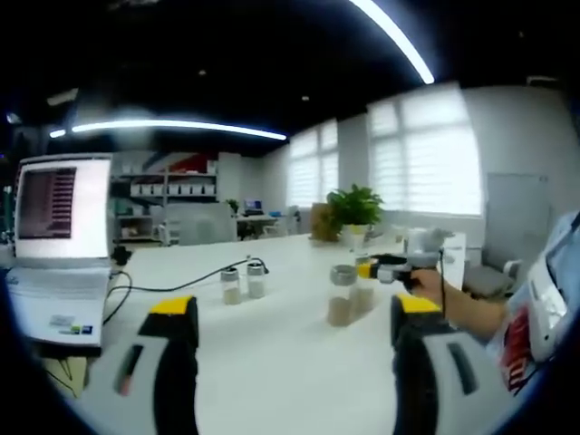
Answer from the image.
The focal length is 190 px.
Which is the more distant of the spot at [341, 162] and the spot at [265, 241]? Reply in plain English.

That would be the spot at [341, 162].

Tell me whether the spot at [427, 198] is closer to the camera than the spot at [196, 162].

yes

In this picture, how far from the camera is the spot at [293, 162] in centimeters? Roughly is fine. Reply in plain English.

443 cm or so.

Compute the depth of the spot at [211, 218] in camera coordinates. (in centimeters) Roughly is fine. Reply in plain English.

I'd say 146 cm.

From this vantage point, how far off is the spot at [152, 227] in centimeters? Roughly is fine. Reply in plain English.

Close to 262 cm.

